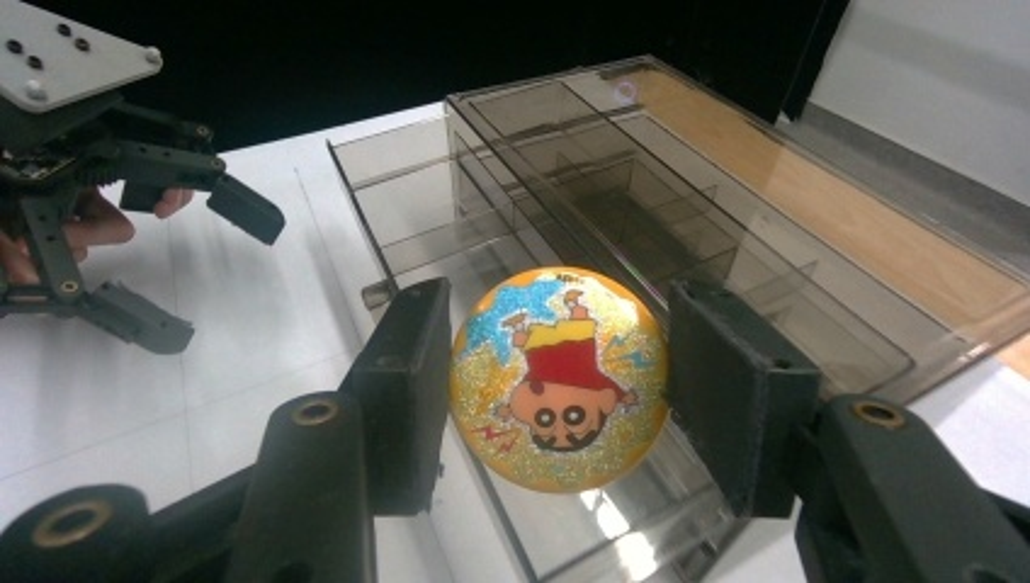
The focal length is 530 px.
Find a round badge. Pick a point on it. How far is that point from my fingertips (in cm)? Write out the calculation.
Where the fingertips would meet: at (555, 321), depth: about 11.2 cm
Round badge: at (559, 409), depth: about 8.3 cm
Forward = object depth - fingertip depth = 8.3 - 11.2 = -2.9 cm
Right of the fingertips: about -0.2 cm
Down from the fingertips: about 1.2 cm
Straight-line distance = sqrt(forward^2 + right^2 + down^2) = sqrt((-2.9)^2 + (-0.2)^2 + 1.2^2) = 3.1 cm
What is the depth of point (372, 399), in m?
0.071
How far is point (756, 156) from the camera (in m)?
0.252
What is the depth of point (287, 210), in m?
0.377
